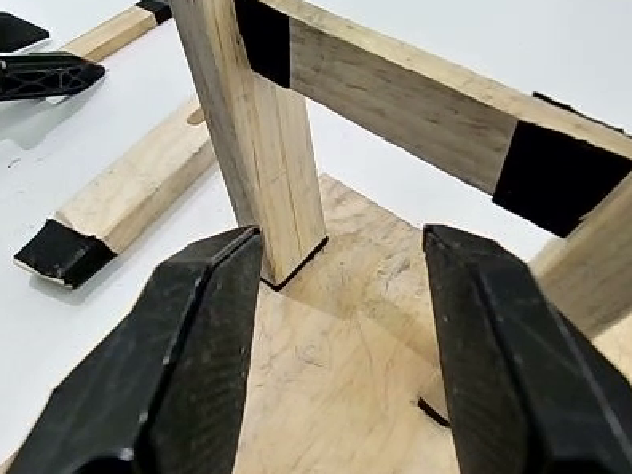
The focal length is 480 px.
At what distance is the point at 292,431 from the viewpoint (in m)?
0.185

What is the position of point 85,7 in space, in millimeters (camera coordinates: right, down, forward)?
(-196, -197, 419)

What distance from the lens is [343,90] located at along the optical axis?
0.428ft

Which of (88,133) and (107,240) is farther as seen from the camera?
(88,133)

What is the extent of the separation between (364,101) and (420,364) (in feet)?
0.368

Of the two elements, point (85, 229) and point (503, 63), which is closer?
point (85, 229)

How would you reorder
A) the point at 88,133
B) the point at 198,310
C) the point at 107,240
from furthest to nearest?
the point at 88,133, the point at 107,240, the point at 198,310

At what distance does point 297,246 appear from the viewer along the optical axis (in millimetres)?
212

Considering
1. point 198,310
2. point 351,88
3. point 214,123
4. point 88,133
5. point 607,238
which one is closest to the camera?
point 198,310

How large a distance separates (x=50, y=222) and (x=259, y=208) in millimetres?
137

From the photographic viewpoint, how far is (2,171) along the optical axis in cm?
31.4

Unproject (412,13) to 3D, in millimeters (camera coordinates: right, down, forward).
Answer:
(77, -178, 371)

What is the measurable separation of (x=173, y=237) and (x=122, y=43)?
0.193m

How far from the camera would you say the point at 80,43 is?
1.196ft

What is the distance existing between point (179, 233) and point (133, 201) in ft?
0.097

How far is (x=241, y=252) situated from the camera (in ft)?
0.299

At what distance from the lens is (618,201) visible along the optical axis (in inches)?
3.49

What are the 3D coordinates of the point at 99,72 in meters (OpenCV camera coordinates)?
(-0.155, -0.119, 0.356)

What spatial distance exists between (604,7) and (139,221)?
1.203 feet

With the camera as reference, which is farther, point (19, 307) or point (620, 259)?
point (19, 307)

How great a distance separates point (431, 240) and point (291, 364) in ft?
0.382

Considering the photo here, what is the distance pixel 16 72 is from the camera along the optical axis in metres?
0.317

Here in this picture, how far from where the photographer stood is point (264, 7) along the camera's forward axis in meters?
0.132
